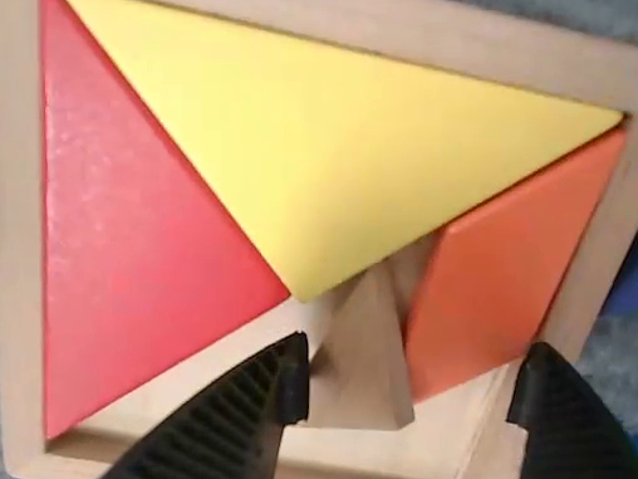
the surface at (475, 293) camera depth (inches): 4.5
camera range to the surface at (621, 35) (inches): 4.1
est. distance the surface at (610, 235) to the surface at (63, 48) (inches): 4.1
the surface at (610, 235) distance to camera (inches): 4.2
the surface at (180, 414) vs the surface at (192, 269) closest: surface at (180, 414)
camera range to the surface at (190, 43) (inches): 3.9
